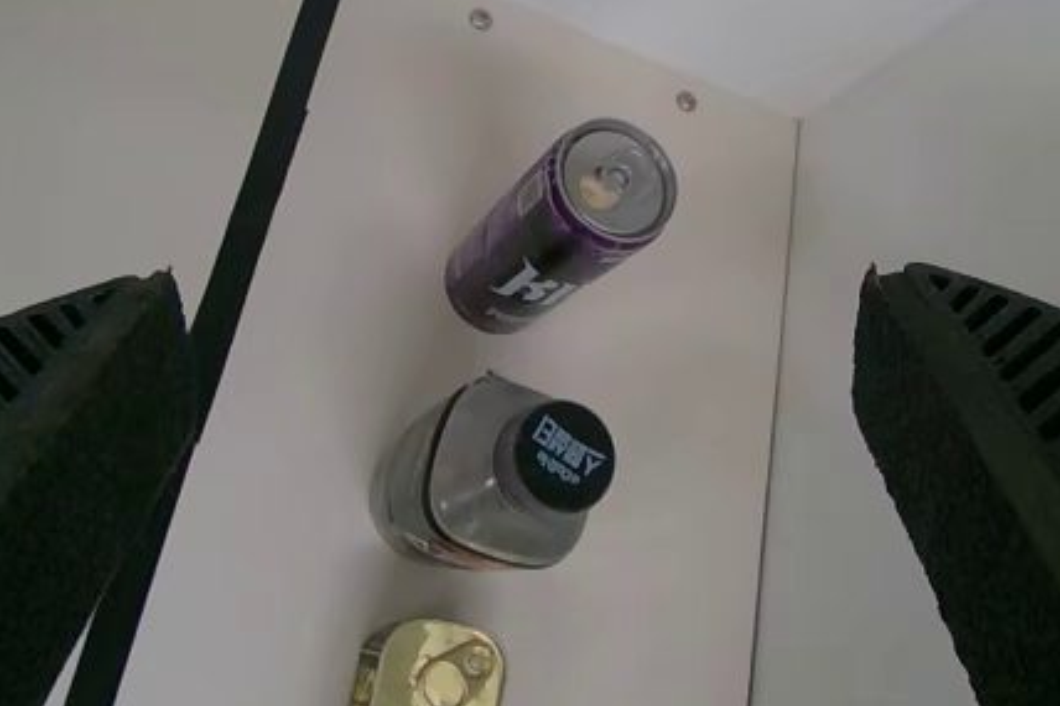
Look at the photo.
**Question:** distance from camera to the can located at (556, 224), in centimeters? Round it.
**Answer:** ~39 cm

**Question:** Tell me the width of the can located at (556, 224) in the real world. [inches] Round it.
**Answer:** ~2 in

